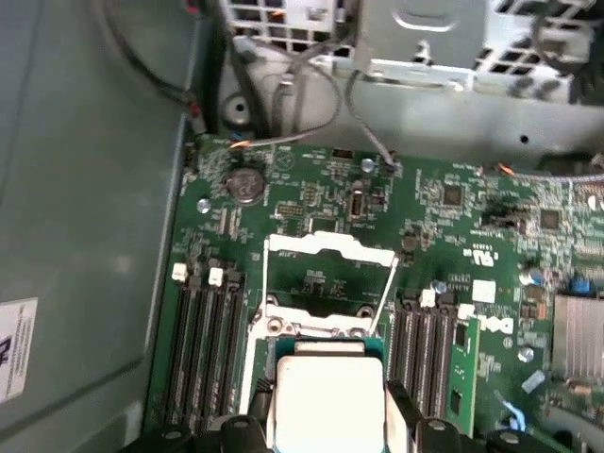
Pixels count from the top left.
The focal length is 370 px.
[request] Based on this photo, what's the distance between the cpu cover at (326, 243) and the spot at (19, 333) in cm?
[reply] Approximately 11.5 centimeters
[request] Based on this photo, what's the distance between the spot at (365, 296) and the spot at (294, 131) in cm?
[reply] Approximately 11.5 centimeters
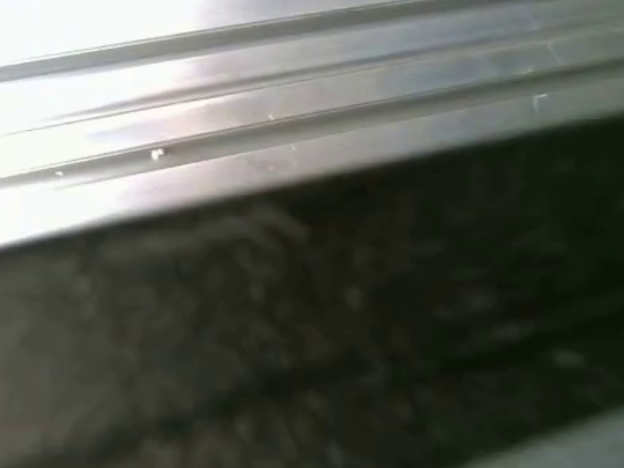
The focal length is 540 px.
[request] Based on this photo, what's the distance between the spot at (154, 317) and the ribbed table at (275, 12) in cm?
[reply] Approximately 12.6 centimeters
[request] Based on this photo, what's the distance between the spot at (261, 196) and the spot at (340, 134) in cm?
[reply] Approximately 4.2 centimeters
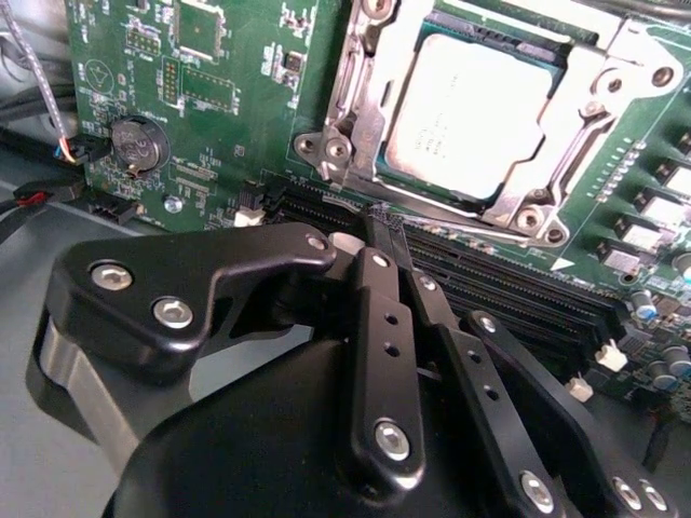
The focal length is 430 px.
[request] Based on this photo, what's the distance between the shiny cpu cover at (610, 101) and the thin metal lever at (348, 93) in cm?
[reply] Approximately 7.6 centimeters
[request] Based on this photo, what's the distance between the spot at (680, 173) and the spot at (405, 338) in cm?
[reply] Approximately 10.3 centimeters
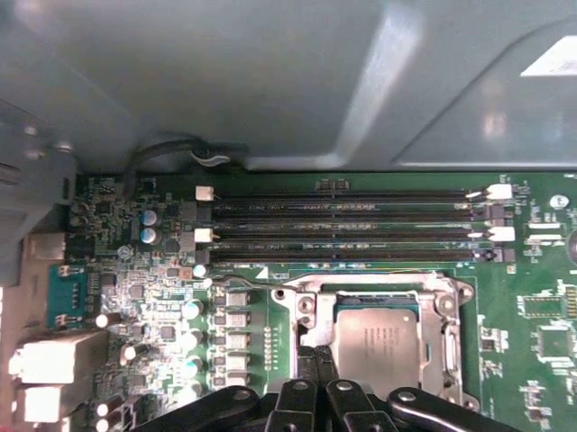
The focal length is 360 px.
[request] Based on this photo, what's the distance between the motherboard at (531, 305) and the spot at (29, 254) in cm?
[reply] Approximately 24.6 centimeters
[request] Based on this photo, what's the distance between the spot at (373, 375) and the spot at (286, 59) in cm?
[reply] Approximately 14.7 centimeters
